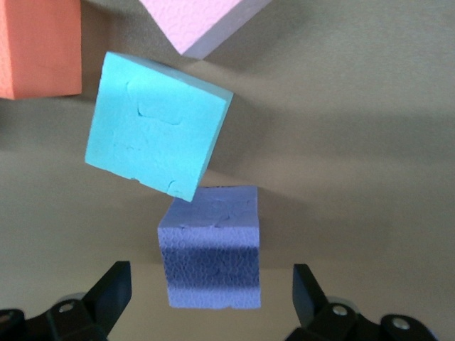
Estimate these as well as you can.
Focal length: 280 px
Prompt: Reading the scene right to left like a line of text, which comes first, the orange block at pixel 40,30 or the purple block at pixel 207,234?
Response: The purple block.

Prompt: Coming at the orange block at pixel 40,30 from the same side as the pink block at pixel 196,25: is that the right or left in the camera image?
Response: Right.

